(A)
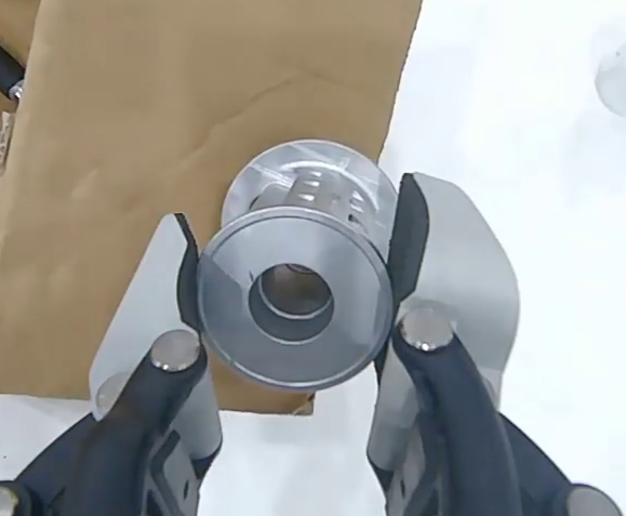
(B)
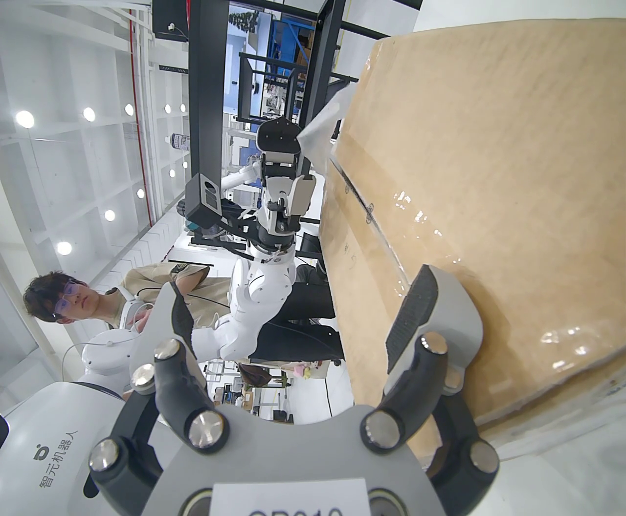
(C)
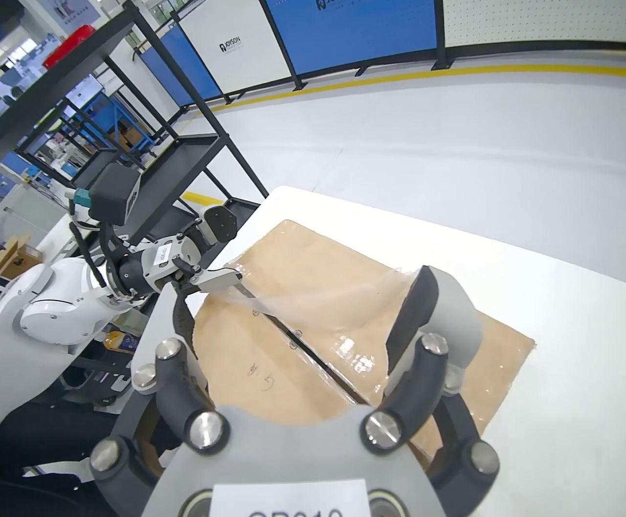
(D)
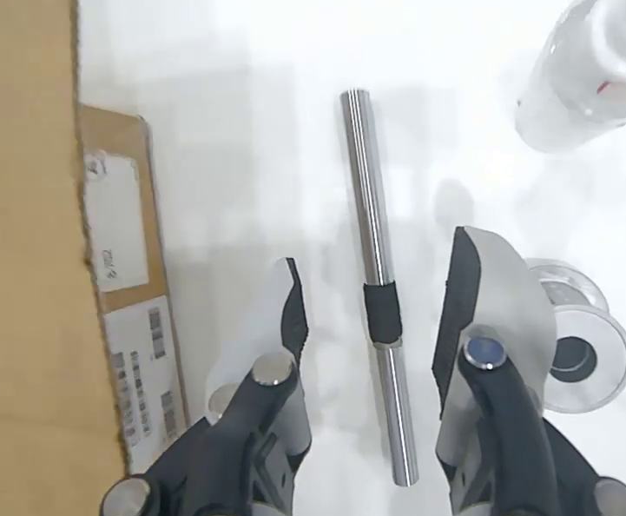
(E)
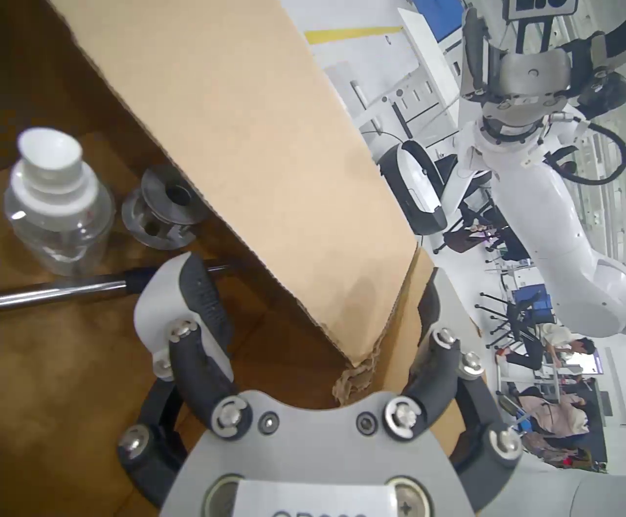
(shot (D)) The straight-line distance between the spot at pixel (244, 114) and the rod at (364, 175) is 8.6 centimeters.
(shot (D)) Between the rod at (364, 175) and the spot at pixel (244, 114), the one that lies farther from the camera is the spot at pixel (244, 114).
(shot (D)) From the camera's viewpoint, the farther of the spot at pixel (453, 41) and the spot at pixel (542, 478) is the spot at pixel (453, 41).
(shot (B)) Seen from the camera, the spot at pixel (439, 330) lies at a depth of 8.2 centimeters.
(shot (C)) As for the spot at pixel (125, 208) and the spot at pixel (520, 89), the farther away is the spot at pixel (520, 89).
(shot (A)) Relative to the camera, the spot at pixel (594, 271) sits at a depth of 28.1 centimeters.
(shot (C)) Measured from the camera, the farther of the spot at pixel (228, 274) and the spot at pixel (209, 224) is the spot at pixel (209, 224).
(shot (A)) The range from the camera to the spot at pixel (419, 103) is 28.1 centimeters.
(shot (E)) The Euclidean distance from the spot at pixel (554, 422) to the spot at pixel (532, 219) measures 407.7 centimeters.
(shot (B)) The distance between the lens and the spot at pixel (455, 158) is 11.1 centimeters.
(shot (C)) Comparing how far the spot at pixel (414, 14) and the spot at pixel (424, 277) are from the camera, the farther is the spot at pixel (414, 14).
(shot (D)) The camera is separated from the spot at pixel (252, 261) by 27.2 centimeters.
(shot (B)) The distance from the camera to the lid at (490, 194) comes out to 9.2 centimeters.
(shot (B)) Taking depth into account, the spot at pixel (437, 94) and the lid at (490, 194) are 7.5 centimeters apart.
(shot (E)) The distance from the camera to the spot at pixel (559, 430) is 246.7 centimeters.
